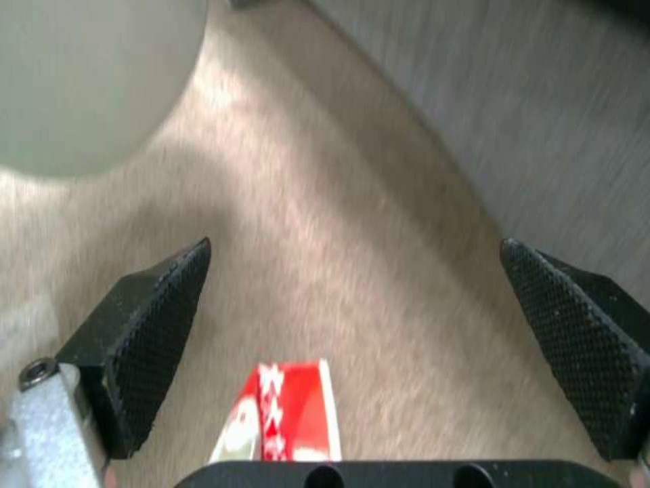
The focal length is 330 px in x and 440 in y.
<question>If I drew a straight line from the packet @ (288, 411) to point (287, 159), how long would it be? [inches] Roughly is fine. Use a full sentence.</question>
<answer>The straight-line distance between the packet @ (288, 411) and point (287, 159) is 9 inches.</answer>
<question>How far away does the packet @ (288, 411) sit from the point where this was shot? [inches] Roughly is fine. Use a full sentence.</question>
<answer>The distance from the camera to the packet @ (288, 411) is 10 inches.</answer>
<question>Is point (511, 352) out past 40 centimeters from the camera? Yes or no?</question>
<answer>no</answer>
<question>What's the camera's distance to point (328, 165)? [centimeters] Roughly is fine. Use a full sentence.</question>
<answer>In this image, the depth of point (328, 165) is roughly 38 centimeters.</answer>
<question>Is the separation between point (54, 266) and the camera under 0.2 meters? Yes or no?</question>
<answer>no</answer>
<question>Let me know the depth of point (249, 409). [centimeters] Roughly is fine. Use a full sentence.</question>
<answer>From the viewpoint of this photo, point (249, 409) is 24 centimeters away.</answer>
